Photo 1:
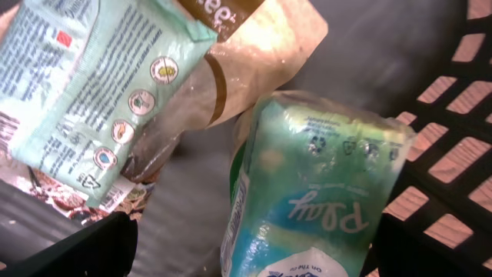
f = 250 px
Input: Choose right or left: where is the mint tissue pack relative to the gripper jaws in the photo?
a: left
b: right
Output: b
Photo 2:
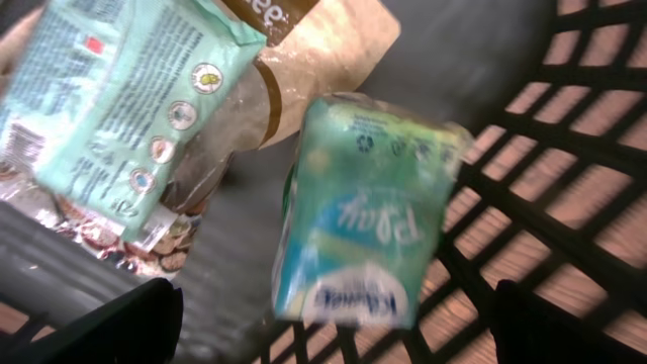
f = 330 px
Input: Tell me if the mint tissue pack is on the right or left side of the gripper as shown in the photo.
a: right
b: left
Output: b
